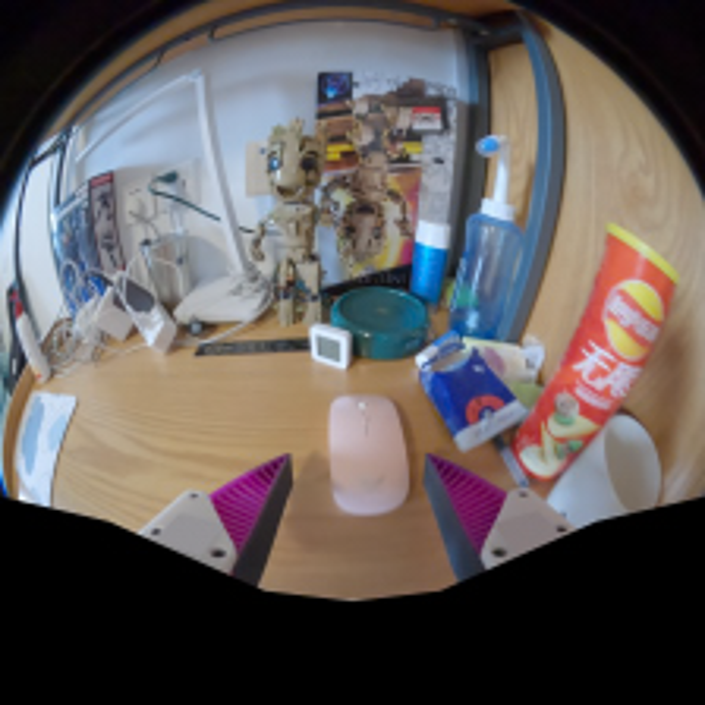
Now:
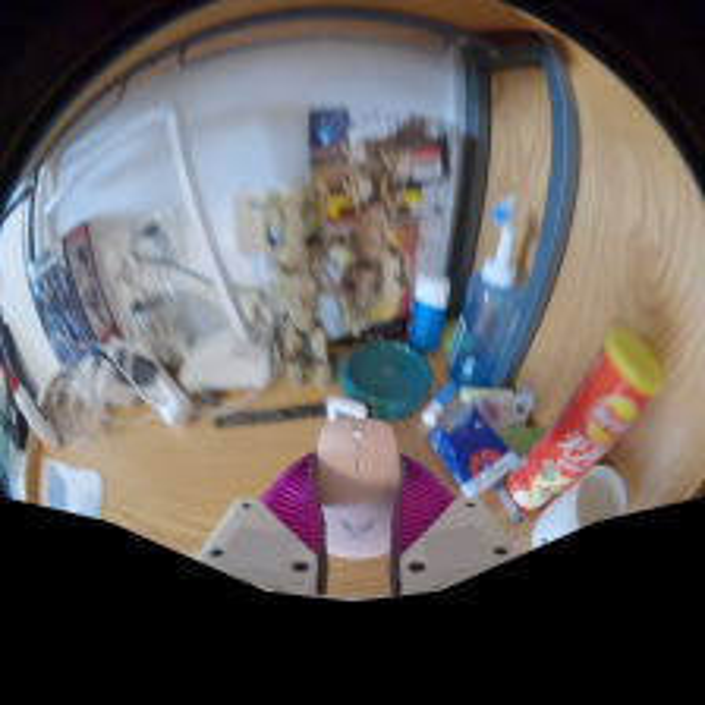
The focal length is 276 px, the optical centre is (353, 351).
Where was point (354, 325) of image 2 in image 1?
[353, 272]
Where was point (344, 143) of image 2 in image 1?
[349, 99]
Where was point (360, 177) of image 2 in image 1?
[362, 126]
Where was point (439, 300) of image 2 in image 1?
[439, 241]
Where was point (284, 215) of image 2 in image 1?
[284, 142]
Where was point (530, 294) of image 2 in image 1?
[531, 230]
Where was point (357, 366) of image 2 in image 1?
[349, 302]
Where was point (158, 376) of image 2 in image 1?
[154, 307]
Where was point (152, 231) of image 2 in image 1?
[171, 178]
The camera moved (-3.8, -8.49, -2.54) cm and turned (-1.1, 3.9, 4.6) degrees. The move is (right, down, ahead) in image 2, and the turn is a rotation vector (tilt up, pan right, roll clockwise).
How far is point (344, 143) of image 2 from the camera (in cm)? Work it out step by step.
In image 1: (349, 99)
Lens distortion: too large to triangulate
Depth by eye ≈ 25.0 cm
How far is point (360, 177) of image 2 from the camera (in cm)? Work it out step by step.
In image 1: (362, 126)
Lens distortion: too large to triangulate
Depth by eye ≈ 28.3 cm
